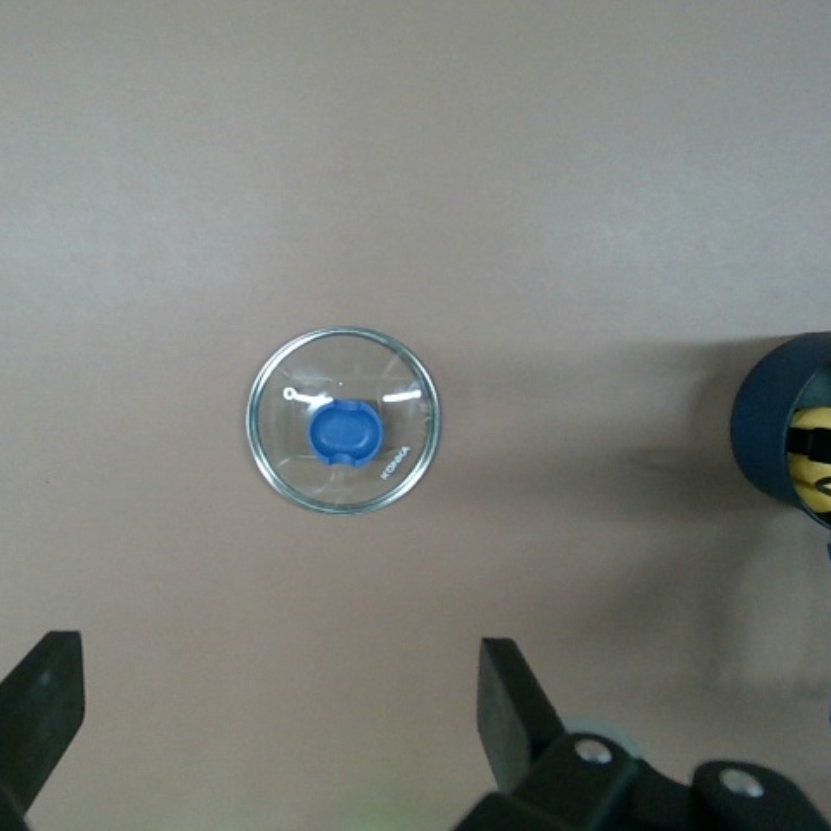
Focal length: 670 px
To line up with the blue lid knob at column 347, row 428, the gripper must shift right.
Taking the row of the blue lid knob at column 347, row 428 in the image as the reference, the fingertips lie below it.
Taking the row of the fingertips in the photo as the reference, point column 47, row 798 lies below it.
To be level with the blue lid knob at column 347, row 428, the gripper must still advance 15 inches.
